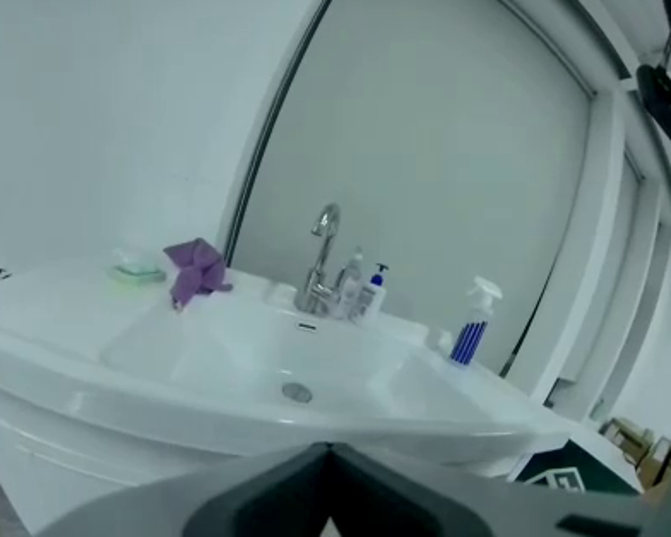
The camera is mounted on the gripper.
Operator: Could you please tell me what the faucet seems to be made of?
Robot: It seems to be made of shiny, chrome-like metal.
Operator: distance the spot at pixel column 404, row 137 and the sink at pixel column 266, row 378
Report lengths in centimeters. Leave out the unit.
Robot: 90.1
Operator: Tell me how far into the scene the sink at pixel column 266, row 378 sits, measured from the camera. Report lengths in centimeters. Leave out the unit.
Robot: 50.7
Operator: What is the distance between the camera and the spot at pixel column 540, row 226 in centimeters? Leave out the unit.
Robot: 114.5
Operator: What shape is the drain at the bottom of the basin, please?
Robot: Round
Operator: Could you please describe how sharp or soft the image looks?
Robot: The image looks somewhat soft, with little fine detail.
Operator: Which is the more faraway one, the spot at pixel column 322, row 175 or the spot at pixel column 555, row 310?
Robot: spot at pixel column 555, row 310
